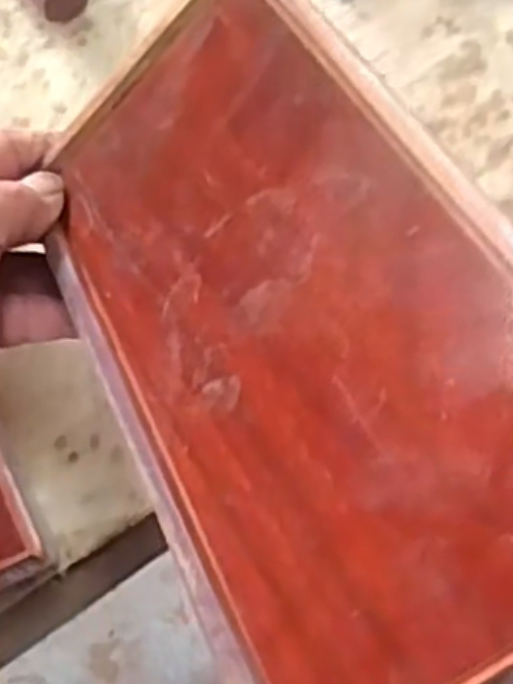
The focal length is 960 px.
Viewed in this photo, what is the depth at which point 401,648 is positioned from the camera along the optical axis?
0.23 metres

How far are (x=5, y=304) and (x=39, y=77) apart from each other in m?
0.24

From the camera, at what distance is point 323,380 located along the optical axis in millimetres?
269

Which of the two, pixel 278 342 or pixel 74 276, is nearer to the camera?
pixel 278 342

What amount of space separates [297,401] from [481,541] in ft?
0.22

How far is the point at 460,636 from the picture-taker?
0.22m

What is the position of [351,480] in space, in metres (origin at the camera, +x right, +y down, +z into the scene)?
(0.024, 0.036, 0.252)

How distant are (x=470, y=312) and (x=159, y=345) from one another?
0.343ft

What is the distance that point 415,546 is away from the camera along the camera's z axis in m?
0.23

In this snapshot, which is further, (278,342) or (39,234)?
(39,234)

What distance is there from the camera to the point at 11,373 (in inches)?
20.54

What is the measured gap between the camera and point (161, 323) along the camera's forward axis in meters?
0.32

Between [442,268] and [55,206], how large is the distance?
0.17 metres

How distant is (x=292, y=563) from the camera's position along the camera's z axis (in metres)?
0.25

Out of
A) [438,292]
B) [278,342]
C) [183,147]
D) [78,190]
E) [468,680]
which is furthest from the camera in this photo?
[78,190]

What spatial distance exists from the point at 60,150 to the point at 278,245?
130 mm

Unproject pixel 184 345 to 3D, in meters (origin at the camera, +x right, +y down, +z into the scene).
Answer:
(-0.023, 0.001, 0.306)

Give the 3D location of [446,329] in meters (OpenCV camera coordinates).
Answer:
(0.046, -0.002, 0.252)

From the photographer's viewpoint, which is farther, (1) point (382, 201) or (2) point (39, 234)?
(2) point (39, 234)

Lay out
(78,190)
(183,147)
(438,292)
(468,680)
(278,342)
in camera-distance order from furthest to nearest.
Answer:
1. (78,190)
2. (183,147)
3. (278,342)
4. (438,292)
5. (468,680)

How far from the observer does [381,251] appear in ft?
0.90

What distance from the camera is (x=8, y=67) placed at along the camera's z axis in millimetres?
567

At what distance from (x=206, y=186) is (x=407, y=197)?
0.252 ft
